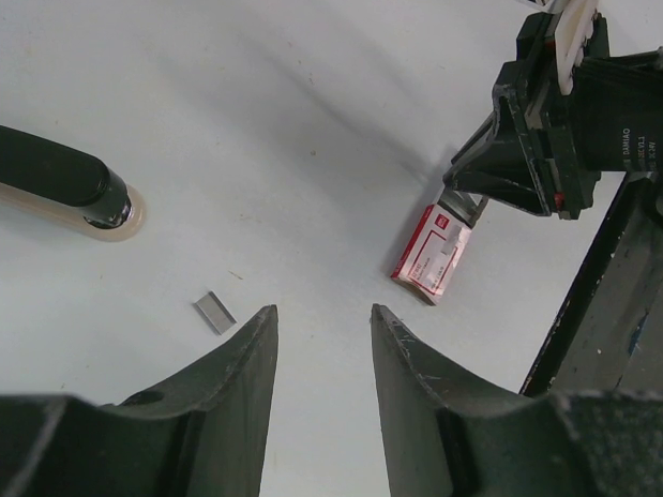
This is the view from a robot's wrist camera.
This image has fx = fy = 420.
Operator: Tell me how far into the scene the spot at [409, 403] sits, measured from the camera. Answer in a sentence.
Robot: Measured from the camera, the spot at [409, 403] is 8.1 centimetres away.
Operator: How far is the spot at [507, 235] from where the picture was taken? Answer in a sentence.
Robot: The camera sees the spot at [507, 235] at a depth of 34.8 centimetres.
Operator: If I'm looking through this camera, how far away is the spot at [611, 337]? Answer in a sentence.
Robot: The estimated depth of the spot at [611, 337] from the camera is 37.0 centimetres.
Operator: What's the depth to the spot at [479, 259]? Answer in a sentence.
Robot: From the viewpoint of this photo, the spot at [479, 259] is 33.6 centimetres away.
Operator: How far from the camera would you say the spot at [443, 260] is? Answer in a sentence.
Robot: The depth of the spot at [443, 260] is 31.2 centimetres.
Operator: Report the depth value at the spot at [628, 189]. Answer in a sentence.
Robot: The picture puts the spot at [628, 189] at a depth of 39.4 centimetres.
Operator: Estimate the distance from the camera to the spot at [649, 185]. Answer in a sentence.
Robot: From the viewpoint of this photo, the spot at [649, 185] is 40.0 centimetres away.
